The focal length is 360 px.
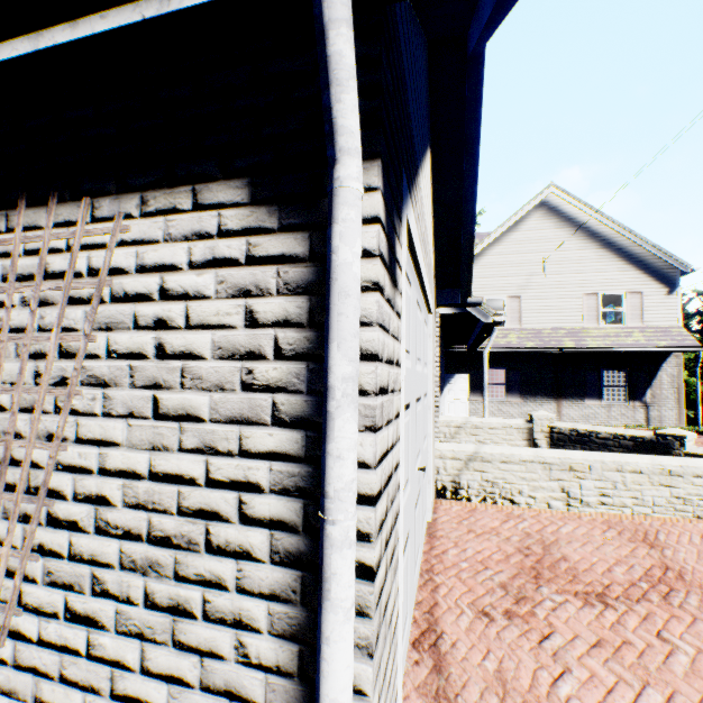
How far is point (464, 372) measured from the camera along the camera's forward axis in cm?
1779

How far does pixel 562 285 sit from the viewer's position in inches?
667

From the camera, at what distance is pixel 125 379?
145 cm

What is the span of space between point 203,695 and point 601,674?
10.6ft

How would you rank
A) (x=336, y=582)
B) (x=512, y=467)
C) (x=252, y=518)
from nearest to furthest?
(x=336, y=582) → (x=252, y=518) → (x=512, y=467)

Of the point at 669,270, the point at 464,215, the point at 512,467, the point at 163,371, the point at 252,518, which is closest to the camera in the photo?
the point at 252,518

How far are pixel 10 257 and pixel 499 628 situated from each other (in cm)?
449

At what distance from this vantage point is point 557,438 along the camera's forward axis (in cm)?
759

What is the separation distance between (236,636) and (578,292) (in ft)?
63.6

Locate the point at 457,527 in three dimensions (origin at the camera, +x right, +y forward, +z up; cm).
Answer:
(151, 508, -250)

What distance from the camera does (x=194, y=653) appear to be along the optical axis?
1.28m

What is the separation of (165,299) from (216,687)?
1.42 m

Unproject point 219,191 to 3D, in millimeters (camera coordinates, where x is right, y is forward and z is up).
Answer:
(-513, 1403, 622)

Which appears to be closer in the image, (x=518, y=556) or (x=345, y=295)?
(x=345, y=295)

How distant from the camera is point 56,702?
4.66 ft

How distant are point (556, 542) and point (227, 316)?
5.21 m

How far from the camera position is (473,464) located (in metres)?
5.72

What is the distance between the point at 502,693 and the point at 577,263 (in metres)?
18.4

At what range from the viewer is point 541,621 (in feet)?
11.0

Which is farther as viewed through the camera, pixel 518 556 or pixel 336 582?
pixel 518 556

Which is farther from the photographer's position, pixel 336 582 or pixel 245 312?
pixel 245 312

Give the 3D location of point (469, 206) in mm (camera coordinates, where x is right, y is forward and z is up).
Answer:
(1631, 4951, 2005)

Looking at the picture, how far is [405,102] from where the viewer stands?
1.97 metres
